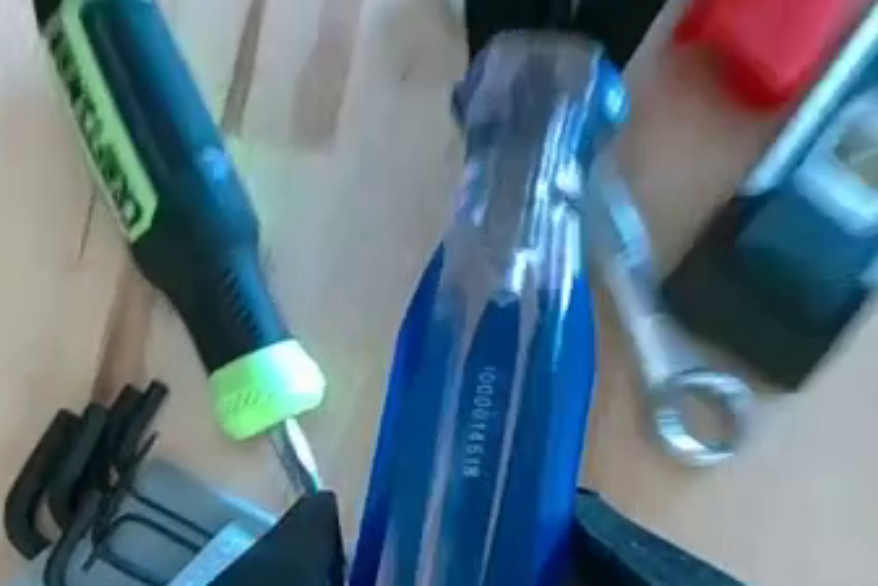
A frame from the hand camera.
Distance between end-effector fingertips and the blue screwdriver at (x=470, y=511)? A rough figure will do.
approx 2 centimeters

